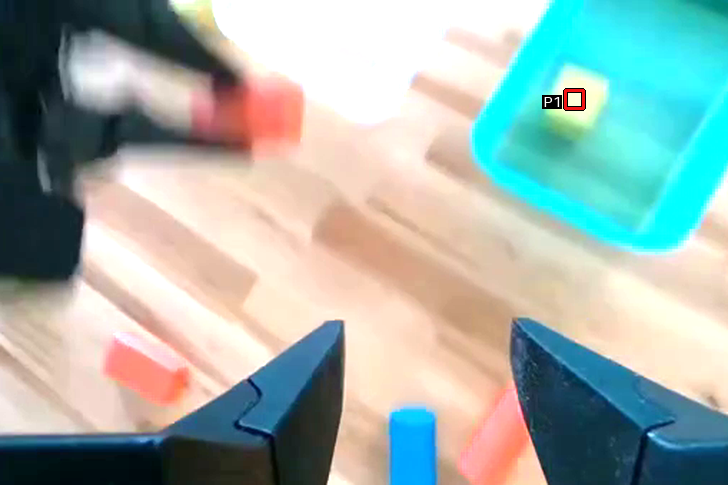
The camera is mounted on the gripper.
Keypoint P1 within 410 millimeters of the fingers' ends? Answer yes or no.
Yes.
